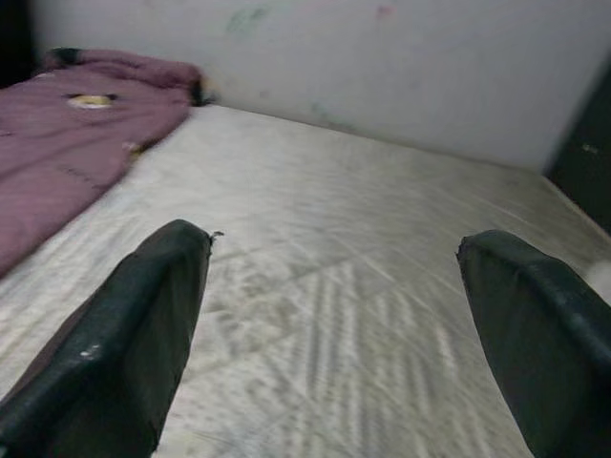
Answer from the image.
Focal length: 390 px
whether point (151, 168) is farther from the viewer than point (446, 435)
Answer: yes
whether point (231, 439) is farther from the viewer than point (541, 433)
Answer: yes
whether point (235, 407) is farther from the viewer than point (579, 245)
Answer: no
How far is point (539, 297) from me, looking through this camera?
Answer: ~7.0 centimeters
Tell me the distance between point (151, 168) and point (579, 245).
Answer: ~104.2 centimeters
